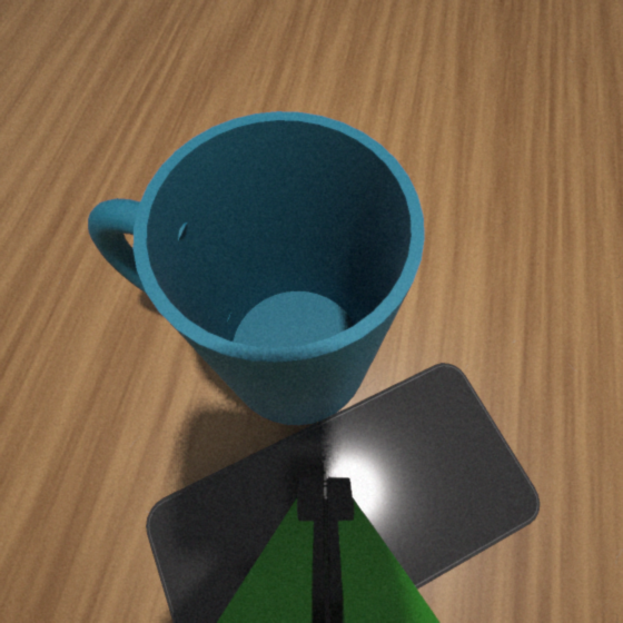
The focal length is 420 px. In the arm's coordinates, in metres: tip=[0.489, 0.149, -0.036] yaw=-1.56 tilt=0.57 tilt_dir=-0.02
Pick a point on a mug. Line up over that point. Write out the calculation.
Mug: at (274, 255)
Spot straight below the gripper: (321, 487)
Gap right in the image: about -0.018 m
Gap up in the image: about 0.089 m
Image right, in the arm's axes = (cos(yaw), sin(yaw)) = (cos(-1.56), sin(-1.56)) = (0.011, -1.000)
Image up, in the arm's axes = (-sin(yaw), cos(yaw)) = (1.000, 0.011)
Move = gap right * image right + gap up * image up = -0.018 * (0.011, -1.000) + 0.089 * (1.000, 0.011) = (0.089, 0.019) m
Goal = tip + move = (0.489, 0.149) + (0.089, 0.019) = (0.578, 0.168) m
Length of the move = sqrt(0.089^2 + 0.019^2) = 0.091 m
Lined up already (within 0.02 m)? 0.091 >= 0.02, so no
